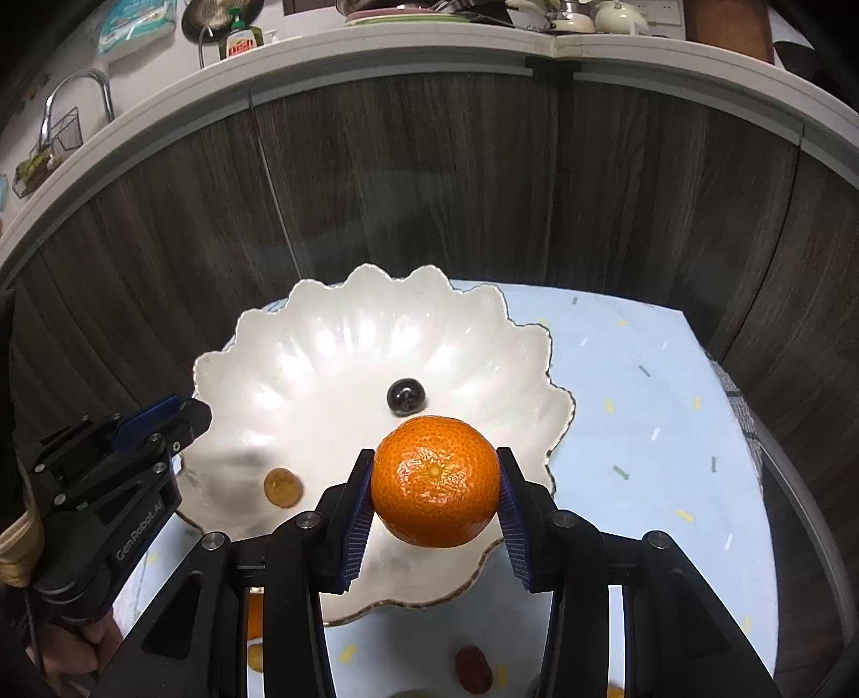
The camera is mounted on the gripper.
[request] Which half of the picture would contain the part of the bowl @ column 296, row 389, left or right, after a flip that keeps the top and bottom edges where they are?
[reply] right
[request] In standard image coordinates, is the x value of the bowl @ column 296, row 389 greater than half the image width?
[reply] no
